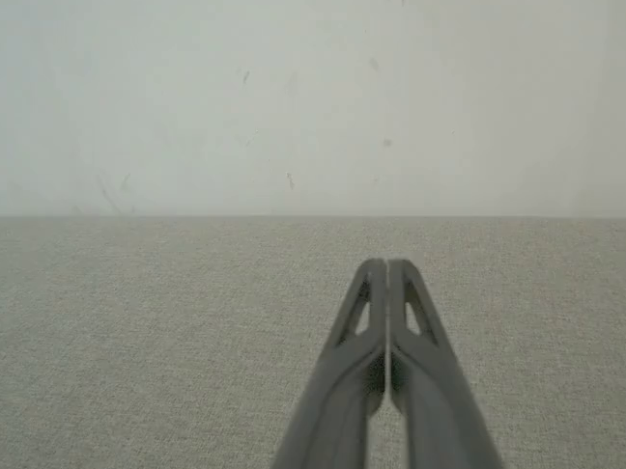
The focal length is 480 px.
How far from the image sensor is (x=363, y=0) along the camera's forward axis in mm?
469

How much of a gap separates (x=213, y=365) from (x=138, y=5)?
1.417 ft

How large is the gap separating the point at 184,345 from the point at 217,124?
0.347m

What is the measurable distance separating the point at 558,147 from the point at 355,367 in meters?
0.479

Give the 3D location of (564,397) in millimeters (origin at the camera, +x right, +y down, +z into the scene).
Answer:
(128, 83, 224)

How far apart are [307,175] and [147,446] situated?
1.283ft

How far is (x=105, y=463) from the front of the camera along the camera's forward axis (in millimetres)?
231

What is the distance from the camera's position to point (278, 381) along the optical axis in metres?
0.262

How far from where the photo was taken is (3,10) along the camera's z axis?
598mm

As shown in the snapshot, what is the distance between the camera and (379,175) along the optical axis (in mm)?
551

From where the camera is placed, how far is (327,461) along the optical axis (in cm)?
6.3

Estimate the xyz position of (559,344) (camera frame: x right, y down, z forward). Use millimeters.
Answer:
(142, 64, 255)

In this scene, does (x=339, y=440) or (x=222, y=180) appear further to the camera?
(x=222, y=180)

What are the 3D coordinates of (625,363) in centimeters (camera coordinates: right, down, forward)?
(17.2, 7.1, 23.7)

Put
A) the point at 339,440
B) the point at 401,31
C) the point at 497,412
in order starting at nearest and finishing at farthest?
the point at 339,440 < the point at 497,412 < the point at 401,31

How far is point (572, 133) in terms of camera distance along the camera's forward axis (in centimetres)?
45.9

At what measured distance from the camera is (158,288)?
0.369 m

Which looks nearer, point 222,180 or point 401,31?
point 401,31

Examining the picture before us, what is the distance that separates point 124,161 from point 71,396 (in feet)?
1.420

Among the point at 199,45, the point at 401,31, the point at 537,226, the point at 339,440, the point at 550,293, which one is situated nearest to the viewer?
the point at 339,440

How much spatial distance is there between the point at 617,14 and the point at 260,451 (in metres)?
0.462

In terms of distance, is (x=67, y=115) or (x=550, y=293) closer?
(x=550, y=293)

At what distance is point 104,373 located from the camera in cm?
28.7
